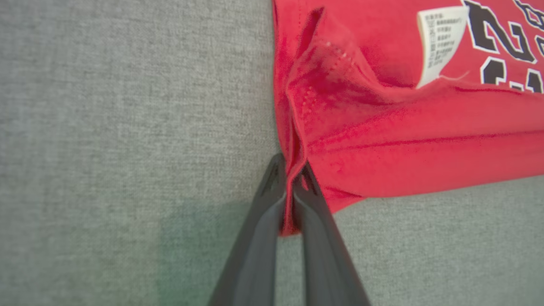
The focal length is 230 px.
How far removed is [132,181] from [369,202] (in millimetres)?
99

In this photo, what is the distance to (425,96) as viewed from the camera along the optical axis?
4.54 inches

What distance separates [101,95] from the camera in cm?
8.6

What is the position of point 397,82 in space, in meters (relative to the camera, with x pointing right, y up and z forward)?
(0.062, 0.035, 0.110)

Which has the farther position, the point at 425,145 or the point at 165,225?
the point at 425,145

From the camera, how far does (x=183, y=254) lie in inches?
3.43

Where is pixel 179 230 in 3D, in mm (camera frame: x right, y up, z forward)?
(-34, -29, 87)

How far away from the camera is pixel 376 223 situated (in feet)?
0.35

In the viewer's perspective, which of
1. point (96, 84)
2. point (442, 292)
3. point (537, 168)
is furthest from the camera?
point (537, 168)

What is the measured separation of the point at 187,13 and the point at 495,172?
0.19 metres

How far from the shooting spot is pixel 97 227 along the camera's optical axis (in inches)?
3.20

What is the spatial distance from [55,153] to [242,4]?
0.10m

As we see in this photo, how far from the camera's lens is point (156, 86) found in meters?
0.09

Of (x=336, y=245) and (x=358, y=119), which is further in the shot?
(x=358, y=119)

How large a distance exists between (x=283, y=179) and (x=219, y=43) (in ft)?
0.21

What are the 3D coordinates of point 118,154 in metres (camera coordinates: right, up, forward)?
(-0.056, 0.000, 0.085)

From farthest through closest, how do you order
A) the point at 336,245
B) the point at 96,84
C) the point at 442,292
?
the point at 442,292, the point at 96,84, the point at 336,245

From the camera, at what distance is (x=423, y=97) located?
11.6 centimetres

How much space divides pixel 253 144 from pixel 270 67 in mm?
36

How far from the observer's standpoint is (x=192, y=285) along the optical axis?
87 mm

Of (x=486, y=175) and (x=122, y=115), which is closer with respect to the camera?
(x=122, y=115)

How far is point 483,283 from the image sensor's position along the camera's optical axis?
0.392 feet

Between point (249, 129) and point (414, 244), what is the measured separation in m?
0.10
